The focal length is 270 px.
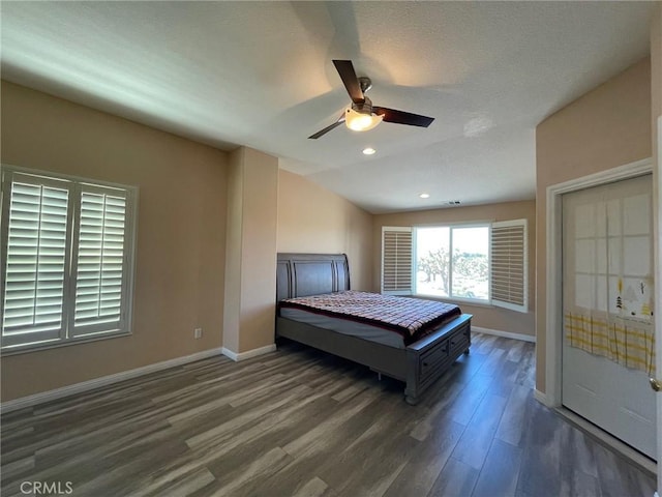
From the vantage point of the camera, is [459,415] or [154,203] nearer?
[459,415]

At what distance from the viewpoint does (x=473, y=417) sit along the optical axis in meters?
2.39

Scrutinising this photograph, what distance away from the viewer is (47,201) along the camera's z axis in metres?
2.48

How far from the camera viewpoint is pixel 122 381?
9.48ft

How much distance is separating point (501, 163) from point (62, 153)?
5012mm

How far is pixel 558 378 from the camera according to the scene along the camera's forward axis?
252 centimetres

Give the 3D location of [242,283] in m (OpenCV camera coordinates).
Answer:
(-1.18, 0.46, 3.55)

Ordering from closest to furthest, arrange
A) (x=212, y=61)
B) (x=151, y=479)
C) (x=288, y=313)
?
(x=151, y=479)
(x=212, y=61)
(x=288, y=313)

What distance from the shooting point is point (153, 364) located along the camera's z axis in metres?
3.14

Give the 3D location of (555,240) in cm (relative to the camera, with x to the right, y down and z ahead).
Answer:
(214, -7, 252)

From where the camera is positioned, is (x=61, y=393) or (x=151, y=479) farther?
(x=61, y=393)

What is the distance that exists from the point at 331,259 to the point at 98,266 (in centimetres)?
353

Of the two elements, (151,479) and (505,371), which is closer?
(151,479)

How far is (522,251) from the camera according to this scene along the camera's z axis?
14.8 ft

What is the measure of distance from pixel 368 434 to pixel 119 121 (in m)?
4.00

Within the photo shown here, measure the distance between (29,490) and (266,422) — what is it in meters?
1.43

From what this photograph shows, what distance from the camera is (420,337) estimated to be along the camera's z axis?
2.94m

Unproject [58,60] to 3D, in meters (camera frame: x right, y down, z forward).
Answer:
(-2.12, -1.46, 2.06)

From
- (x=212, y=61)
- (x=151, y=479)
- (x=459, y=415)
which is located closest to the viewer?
(x=151, y=479)

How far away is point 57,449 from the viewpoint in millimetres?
1914

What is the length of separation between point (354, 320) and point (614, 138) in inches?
110

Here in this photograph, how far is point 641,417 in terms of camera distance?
193 cm

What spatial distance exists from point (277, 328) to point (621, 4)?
434cm
